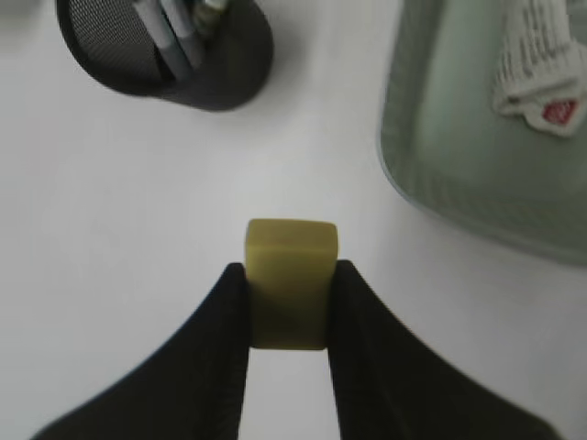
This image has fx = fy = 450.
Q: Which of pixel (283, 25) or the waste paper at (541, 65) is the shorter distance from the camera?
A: The waste paper at (541, 65)
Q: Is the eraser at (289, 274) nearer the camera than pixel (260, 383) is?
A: Yep
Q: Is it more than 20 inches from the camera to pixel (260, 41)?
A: Nope
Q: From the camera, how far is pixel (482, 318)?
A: ~0.281 meters
